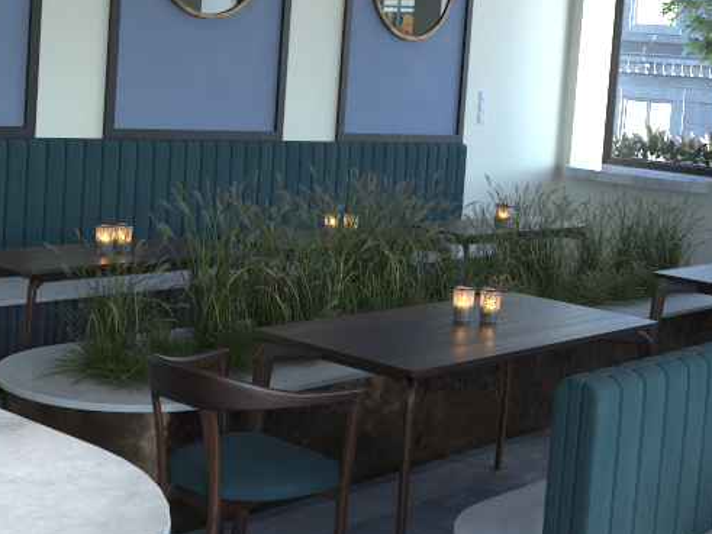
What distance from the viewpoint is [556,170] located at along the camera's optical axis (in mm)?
10198

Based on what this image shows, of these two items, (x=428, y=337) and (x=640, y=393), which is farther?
(x=428, y=337)

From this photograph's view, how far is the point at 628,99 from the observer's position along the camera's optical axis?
1029 centimetres

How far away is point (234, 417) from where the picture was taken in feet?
15.1

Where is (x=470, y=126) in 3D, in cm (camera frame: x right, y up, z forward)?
(83, 102, 931)

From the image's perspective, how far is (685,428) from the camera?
129 inches

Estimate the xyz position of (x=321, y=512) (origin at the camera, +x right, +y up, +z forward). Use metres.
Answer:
(-0.12, -0.90, 4.81)

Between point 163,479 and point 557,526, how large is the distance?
1.27 m

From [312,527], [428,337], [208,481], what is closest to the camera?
[208,481]

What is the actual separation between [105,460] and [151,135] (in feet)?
18.5

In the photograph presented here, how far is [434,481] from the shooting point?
525 cm

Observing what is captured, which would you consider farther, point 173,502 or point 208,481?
point 173,502

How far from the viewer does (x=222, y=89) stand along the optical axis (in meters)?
7.55

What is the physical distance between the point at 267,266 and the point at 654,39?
5.88 m

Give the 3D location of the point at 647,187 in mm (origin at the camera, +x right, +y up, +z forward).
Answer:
(2227, 600, 9674)

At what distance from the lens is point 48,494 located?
1.58 meters

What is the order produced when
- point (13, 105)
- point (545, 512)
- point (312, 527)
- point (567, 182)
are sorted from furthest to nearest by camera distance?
point (567, 182) > point (13, 105) > point (312, 527) > point (545, 512)

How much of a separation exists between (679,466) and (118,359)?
216 centimetres

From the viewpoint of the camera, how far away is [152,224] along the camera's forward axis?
725 cm

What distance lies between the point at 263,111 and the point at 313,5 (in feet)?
2.51

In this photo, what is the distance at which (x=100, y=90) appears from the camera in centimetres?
695

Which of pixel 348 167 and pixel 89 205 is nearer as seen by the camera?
pixel 89 205

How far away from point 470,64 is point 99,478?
7.83 metres
